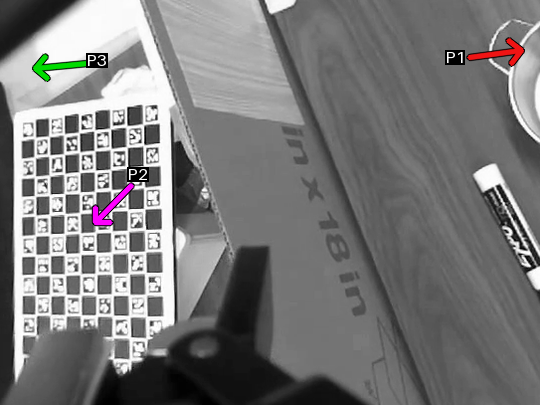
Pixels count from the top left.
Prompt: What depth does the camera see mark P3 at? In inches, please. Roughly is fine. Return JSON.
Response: {"answer_in": 81}

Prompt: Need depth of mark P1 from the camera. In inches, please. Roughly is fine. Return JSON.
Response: {"answer_in": 18}

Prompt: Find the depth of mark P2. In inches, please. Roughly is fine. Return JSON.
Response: {"answer_in": 29}

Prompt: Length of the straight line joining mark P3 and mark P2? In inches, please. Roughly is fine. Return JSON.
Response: {"answer_in": 57}

